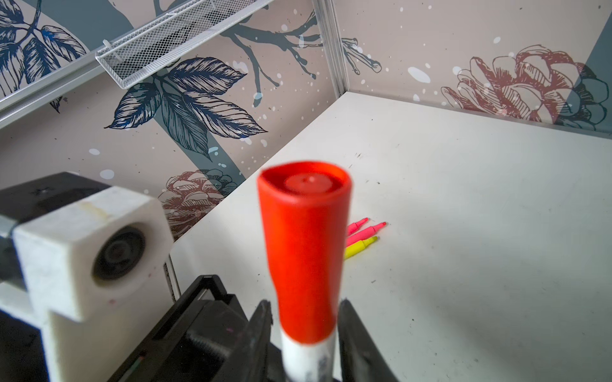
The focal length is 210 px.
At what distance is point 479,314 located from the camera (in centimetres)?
27.4

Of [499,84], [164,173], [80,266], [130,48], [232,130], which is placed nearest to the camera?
[80,266]

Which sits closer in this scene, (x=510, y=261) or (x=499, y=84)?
(x=510, y=261)

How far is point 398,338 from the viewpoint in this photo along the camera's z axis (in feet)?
0.940

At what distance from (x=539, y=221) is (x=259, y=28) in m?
0.678

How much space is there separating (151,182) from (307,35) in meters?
0.579

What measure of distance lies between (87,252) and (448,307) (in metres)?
0.366

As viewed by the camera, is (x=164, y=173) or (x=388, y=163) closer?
(x=388, y=163)

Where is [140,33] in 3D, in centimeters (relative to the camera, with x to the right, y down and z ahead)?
(-29.3, -25.7, 38.0)

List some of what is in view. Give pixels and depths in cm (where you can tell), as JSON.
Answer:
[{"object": "red pen cap", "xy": [304, 251]}, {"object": "yellow pen", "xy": [360, 246], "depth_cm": 37.0}]

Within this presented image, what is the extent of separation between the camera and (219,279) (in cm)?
14.8

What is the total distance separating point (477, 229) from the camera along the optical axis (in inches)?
13.16

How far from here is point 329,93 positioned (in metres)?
0.777

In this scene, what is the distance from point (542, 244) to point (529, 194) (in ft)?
0.263

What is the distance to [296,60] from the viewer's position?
65.1cm

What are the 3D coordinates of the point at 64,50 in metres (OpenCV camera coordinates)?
(-0.428, -0.228, 0.381)

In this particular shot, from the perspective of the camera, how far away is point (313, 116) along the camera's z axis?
2.543 ft

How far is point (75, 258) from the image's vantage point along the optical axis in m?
0.059
